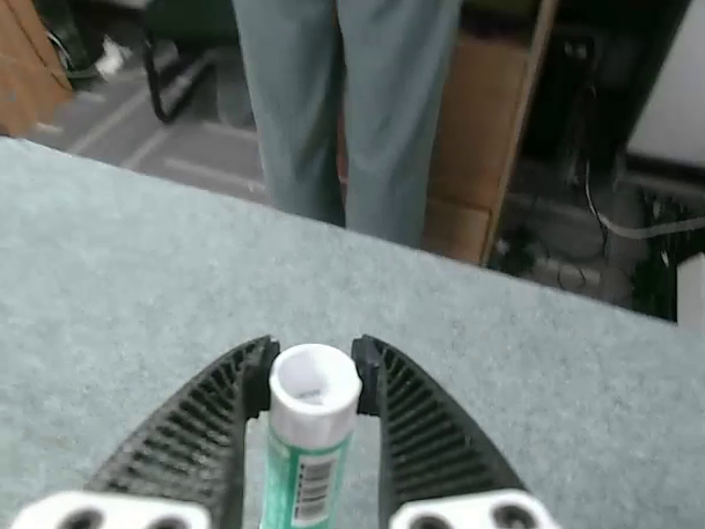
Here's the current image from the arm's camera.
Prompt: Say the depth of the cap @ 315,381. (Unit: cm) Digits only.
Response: 12.2

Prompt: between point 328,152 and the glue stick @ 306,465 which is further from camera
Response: point 328,152

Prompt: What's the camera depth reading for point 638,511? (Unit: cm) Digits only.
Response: 35.1

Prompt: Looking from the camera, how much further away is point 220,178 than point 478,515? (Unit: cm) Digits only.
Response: 143.1

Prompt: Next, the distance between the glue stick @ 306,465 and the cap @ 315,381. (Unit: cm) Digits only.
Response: 2.0

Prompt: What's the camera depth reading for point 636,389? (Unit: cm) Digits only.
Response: 40.5

